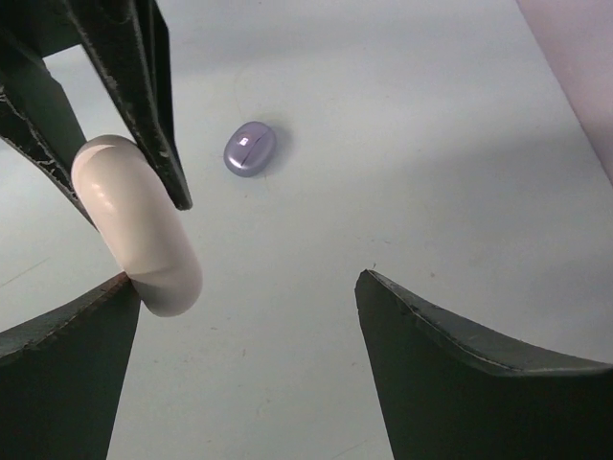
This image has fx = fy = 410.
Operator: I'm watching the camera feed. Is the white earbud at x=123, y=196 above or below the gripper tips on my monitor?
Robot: above
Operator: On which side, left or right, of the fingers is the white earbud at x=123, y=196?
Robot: left
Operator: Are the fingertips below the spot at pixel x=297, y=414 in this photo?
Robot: no
